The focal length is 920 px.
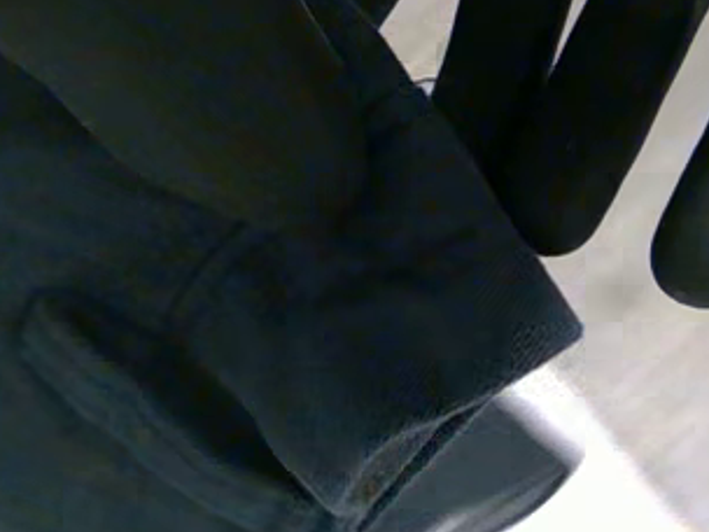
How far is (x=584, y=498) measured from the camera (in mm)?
472

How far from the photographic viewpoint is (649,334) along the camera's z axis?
1.866ft

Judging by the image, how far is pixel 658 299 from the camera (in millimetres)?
565

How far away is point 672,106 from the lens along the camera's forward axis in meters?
0.554

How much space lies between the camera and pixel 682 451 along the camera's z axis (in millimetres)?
564

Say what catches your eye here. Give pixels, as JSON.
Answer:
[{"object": "shorts", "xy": [155, 379]}]

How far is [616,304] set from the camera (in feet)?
1.892

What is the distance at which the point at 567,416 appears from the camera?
0.548 metres
